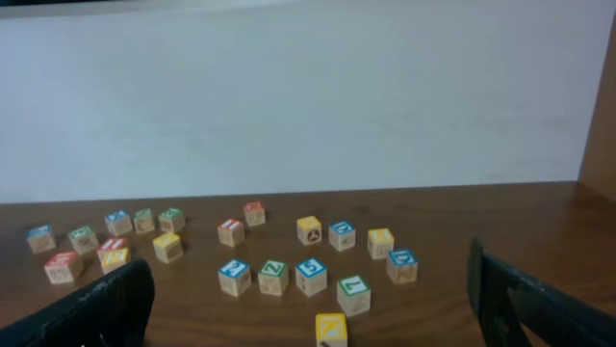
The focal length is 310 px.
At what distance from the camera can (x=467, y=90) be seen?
575 millimetres

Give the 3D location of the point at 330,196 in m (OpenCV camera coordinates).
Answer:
(0.051, 0.048, 0.629)

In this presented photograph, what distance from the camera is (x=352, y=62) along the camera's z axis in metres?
0.556

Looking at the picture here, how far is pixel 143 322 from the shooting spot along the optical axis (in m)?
0.087

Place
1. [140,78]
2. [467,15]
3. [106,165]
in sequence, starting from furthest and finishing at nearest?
[106,165], [140,78], [467,15]

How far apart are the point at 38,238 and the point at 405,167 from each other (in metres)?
0.652

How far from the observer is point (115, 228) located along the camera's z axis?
20.69 inches

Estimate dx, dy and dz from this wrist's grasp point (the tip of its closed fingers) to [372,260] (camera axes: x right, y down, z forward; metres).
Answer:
(0.095, 0.091, 0.348)

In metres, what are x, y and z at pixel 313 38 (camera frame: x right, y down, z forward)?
(0.014, -0.233, 0.542)

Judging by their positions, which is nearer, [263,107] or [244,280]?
[244,280]

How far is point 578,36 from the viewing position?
0.544m

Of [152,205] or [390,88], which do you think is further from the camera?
[152,205]

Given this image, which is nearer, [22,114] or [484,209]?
[484,209]

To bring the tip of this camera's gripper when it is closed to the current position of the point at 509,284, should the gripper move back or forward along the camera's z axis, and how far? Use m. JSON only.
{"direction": "back", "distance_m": 0.019}

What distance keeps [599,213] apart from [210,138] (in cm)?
69.5

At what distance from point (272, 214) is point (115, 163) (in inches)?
13.56

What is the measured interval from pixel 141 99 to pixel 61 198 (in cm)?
29.8

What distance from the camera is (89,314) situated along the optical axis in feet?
0.222

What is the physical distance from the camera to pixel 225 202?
62.9 centimetres

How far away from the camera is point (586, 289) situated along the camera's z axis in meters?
0.373

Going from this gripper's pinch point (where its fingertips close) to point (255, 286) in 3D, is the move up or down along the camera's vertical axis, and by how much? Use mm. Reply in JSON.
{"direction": "down", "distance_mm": 116}

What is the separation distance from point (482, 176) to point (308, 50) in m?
0.431

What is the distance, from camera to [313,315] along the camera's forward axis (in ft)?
1.185

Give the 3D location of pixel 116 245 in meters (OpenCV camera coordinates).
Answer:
(-0.279, 0.108, 0.459)

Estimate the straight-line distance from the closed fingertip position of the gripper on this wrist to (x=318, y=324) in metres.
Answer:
0.247

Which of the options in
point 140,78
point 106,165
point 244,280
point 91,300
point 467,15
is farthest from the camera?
point 106,165

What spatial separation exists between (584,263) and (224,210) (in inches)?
22.12
